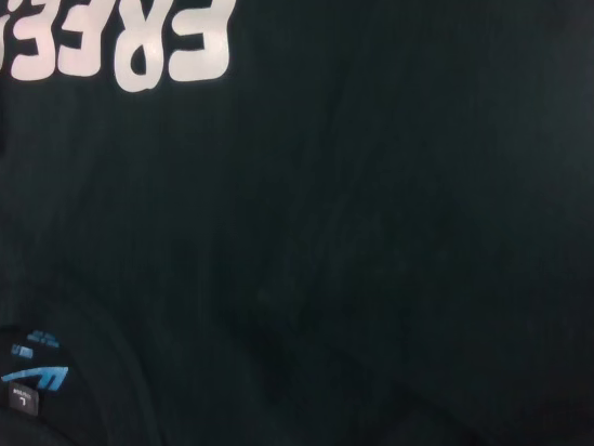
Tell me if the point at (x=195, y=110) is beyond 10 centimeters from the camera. yes
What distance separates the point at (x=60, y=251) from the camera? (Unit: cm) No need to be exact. About 32 centimeters.
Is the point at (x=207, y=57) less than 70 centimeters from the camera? yes
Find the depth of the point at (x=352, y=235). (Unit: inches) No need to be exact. Somewhere near 9 inches.
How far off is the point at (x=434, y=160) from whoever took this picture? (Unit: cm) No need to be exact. It's 22 centimeters away.
